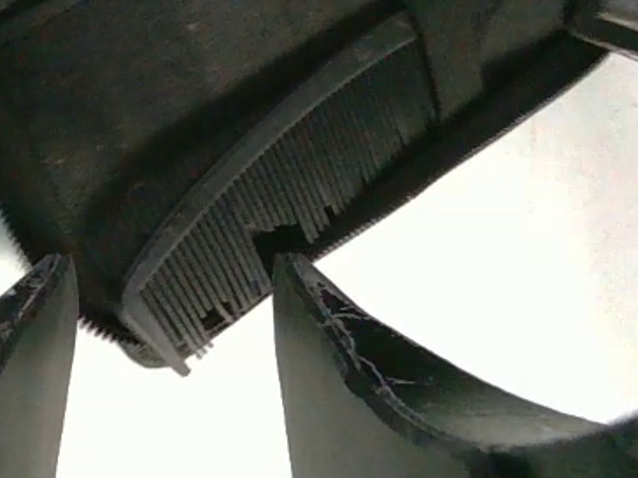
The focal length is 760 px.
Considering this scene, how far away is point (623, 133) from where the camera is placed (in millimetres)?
285

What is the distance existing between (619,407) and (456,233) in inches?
5.80

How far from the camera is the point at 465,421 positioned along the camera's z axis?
0.07 meters

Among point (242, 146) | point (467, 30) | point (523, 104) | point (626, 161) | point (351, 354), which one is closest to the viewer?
point (351, 354)

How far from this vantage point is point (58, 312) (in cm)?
12.6

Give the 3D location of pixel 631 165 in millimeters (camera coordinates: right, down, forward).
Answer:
(111, -28, 296)

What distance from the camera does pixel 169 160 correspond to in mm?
156

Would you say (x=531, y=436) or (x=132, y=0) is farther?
(x=132, y=0)

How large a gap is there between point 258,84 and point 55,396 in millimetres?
81

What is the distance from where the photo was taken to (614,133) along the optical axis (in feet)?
0.93

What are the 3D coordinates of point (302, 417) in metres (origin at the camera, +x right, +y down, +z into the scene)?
(-0.003, 0.027, 0.120)

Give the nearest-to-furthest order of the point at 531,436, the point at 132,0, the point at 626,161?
the point at 531,436 → the point at 132,0 → the point at 626,161

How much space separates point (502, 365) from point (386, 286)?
0.07 metres

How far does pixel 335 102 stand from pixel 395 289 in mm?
72

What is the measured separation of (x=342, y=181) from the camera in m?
0.18

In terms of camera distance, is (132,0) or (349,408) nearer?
(349,408)

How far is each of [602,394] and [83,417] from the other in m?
0.23

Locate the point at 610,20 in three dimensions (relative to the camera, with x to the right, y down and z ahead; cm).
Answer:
(7.4, -5.7, 20.6)

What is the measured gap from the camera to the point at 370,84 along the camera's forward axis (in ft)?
0.60

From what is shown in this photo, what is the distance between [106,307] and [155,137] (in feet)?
0.12

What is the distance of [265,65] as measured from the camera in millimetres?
166

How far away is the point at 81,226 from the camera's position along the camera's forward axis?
14.7cm
